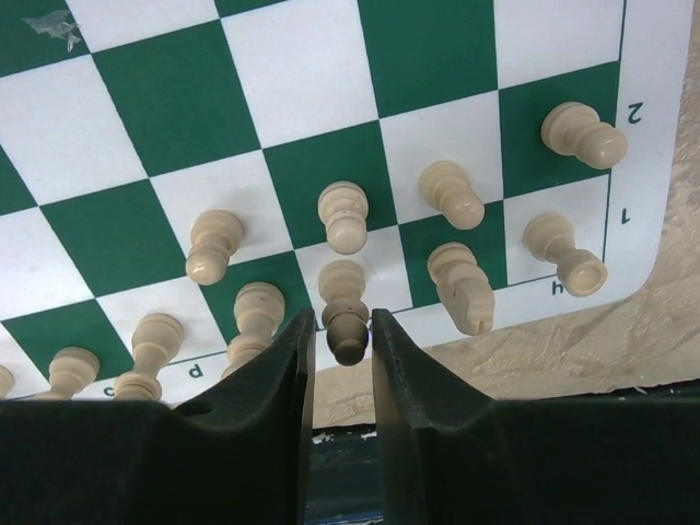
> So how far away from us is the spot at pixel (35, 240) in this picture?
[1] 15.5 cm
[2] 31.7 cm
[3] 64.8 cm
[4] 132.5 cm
1
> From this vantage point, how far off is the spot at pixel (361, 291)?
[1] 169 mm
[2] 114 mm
1
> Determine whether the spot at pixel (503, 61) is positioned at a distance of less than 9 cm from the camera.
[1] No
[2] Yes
1
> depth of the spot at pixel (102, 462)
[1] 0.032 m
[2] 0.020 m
1
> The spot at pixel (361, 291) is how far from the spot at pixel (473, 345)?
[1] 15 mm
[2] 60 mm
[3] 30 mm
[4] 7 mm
2
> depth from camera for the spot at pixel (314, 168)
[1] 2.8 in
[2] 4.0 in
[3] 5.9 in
3
